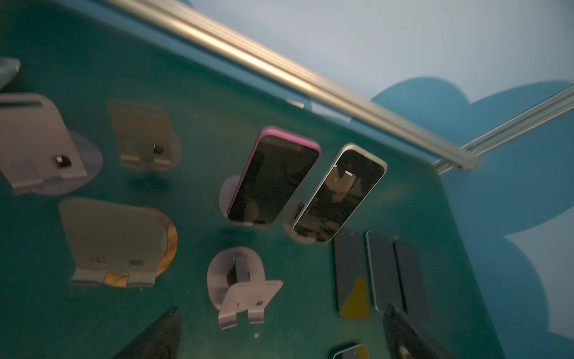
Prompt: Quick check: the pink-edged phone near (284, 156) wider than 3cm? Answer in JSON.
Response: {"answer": true}

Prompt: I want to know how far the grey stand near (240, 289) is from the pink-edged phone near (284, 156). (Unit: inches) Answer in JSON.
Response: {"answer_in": 5.3}

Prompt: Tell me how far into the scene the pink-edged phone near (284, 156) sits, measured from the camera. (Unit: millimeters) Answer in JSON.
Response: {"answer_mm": 208}

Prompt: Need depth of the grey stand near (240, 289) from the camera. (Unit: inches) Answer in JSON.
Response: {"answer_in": 8.0}

